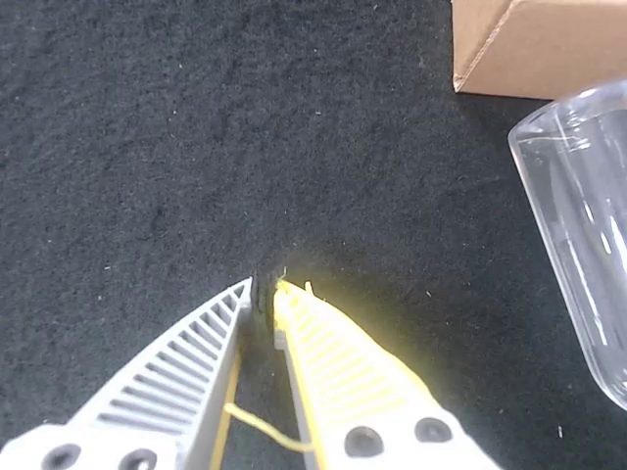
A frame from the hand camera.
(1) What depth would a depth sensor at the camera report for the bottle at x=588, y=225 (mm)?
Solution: Maybe 147 mm.
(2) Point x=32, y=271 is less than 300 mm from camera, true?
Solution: yes
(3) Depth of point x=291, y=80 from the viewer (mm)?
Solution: Its depth is about 165 mm.
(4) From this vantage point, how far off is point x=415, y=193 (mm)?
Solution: Point x=415, y=193 sits about 155 mm away.
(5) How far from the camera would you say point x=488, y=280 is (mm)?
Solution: 148 mm or so.
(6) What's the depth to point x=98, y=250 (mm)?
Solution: 151 mm from the camera.
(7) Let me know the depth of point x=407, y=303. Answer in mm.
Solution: Looks like 147 mm.
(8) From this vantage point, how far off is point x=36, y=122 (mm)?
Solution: Depth: 161 mm.
